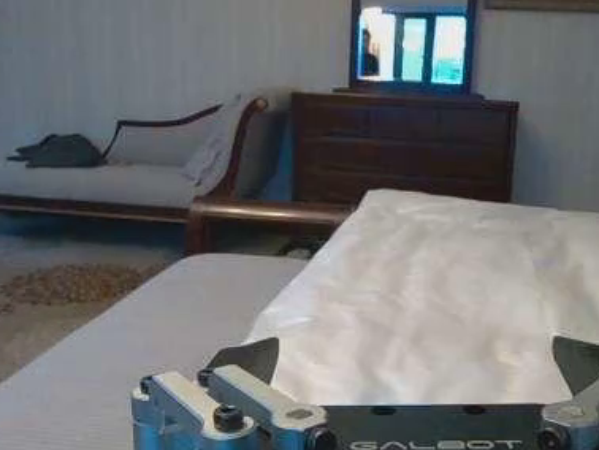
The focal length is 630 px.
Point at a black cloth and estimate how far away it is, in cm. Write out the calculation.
Pixel: (61, 151)
Endpoints: (16, 150), (97, 150)
Size in pixels = 97 - 16 = 81 px
Actual size ≈ 47.0 cm
Depth = focal length * actual size / size in pixels = 630 * 47.0 / 81 = 365.6 cm
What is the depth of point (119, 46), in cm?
366.5
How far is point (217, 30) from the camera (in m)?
3.595
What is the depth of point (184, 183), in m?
3.129
